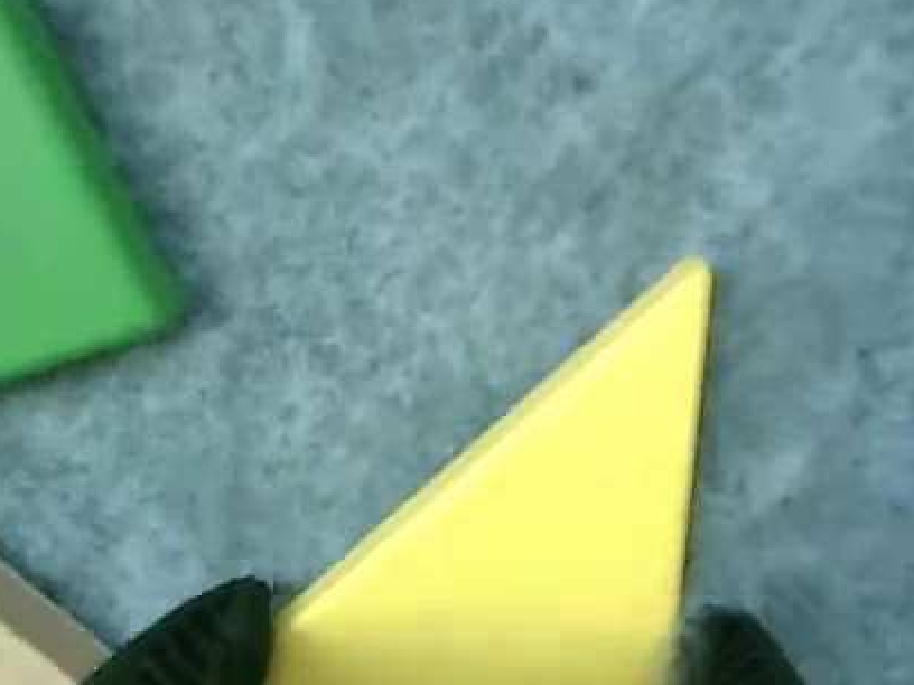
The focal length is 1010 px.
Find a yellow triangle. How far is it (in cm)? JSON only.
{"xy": [478, 663], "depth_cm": 11.3}
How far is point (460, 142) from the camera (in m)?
0.10
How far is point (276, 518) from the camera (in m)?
0.12
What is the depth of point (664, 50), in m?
0.10
